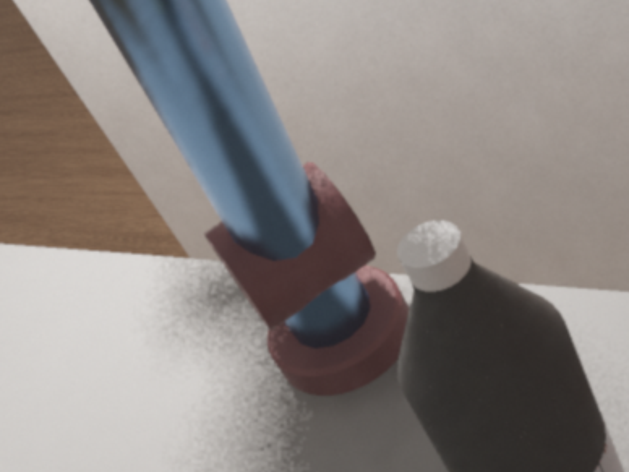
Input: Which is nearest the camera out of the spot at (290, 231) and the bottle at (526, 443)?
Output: Between the spot at (290, 231) and the bottle at (526, 443), the one closer to the camera is the bottle at (526, 443).
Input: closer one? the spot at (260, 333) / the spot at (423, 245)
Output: Comparing the spot at (260, 333) with the spot at (423, 245), the nearer to the camera is the spot at (423, 245).
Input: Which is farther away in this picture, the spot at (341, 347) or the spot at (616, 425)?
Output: Between the spot at (341, 347) and the spot at (616, 425), the one lying at greater depth is the spot at (341, 347).
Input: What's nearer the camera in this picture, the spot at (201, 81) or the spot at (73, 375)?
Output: Checking the spot at (201, 81) against the spot at (73, 375), the one with less depth is the spot at (201, 81).
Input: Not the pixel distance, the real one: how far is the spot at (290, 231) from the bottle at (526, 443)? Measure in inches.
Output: The vector from the spot at (290, 231) to the bottle at (526, 443) has a length of 12.1 inches.
